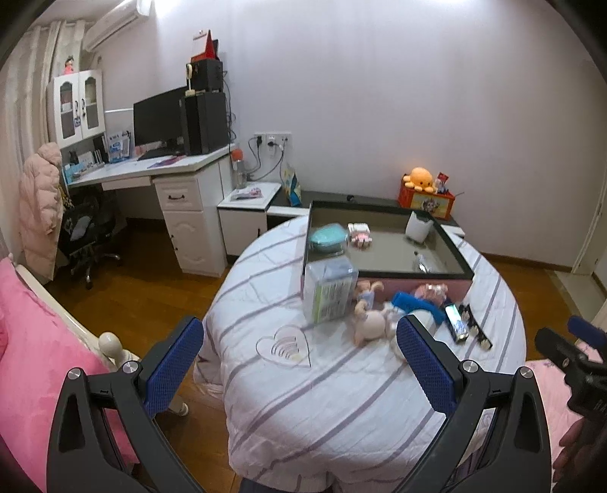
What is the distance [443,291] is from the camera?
0.29 m

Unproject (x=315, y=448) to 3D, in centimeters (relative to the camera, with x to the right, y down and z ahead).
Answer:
(1.8, 20.4, 17.6)

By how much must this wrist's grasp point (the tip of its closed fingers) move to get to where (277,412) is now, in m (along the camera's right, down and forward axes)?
(-0.022, 0.141, 0.077)

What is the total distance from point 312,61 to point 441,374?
1.54 meters

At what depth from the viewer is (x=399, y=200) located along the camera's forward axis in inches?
57.10

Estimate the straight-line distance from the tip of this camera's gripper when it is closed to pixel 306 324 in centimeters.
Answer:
18.7

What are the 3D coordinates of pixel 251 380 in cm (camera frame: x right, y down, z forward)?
(-5.4, 15.2, 23.8)

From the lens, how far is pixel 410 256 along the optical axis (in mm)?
429

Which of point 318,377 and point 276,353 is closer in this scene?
point 318,377

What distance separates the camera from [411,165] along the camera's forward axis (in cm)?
133.2

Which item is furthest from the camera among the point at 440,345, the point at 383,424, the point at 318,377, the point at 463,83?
the point at 463,83

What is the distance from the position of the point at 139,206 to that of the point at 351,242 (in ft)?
7.40

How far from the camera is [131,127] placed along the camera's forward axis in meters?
1.44

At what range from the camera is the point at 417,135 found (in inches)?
47.84

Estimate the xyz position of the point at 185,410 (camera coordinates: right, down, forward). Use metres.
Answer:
(-0.472, 0.671, 0.722)

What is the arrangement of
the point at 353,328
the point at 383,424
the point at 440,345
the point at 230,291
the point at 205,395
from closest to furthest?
the point at 440,345 < the point at 383,424 < the point at 353,328 < the point at 230,291 < the point at 205,395

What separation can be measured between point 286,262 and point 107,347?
1.630ft

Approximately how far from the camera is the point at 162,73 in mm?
1158

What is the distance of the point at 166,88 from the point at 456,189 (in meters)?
2.25

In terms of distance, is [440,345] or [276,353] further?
[276,353]

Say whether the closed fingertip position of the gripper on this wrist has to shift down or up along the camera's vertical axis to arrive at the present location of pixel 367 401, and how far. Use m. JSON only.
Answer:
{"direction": "down", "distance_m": 0.132}

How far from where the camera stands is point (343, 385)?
230 millimetres

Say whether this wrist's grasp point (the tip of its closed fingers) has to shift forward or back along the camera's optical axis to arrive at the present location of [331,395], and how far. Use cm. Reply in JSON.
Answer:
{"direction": "forward", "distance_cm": 9.0}

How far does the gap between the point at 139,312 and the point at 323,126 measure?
63.15 inches

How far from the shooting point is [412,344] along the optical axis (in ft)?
0.29

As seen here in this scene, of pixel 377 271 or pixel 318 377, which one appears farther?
pixel 377 271

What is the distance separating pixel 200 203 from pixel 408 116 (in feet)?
4.33
